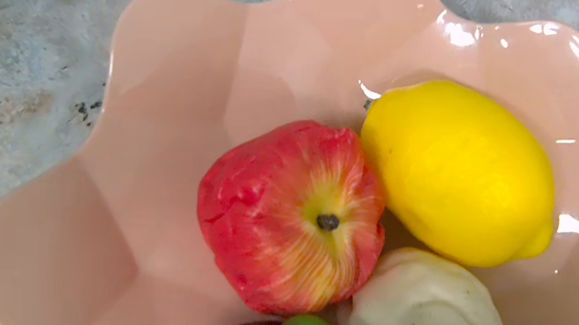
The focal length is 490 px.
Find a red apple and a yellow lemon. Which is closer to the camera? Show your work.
Red apple: at (290, 203), depth ≈ 16.0 cm
Yellow lemon: at (465, 169), depth ≈ 18.2 cm
Comparison: 16.0 < 18.2
Closer: red apple
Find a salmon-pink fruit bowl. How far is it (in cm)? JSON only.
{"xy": [101, 288], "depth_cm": 17.7}
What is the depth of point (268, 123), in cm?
22.5
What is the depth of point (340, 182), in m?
0.171
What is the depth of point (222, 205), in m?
0.168
